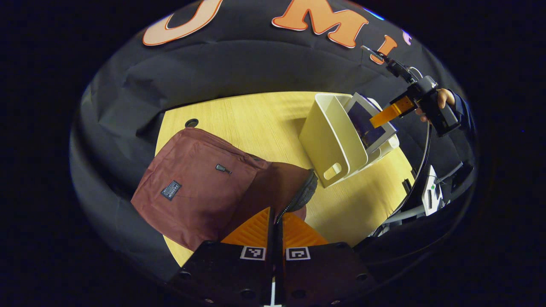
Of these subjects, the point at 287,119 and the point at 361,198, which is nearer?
the point at 361,198

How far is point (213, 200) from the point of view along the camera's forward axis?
0.270 metres

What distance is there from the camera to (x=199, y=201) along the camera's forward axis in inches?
10.16

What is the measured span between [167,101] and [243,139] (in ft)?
1.303

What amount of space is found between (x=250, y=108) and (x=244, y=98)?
0.088 meters

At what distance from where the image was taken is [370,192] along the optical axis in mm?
416

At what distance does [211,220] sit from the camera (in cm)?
25.0

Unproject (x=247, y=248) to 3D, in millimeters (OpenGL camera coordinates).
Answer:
(-15, -64, -65)

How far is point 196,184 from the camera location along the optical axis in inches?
10.70

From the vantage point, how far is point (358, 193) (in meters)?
0.409

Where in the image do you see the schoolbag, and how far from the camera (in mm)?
[192,179], 274 mm

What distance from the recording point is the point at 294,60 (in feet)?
1.342

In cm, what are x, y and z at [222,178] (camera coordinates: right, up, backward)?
(-11.5, -5.8, -29.5)

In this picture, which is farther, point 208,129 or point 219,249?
point 208,129

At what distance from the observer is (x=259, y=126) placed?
0.500 m

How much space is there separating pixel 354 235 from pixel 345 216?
9.6 cm

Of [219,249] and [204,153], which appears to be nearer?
[219,249]

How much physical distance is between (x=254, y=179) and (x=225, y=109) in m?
0.387
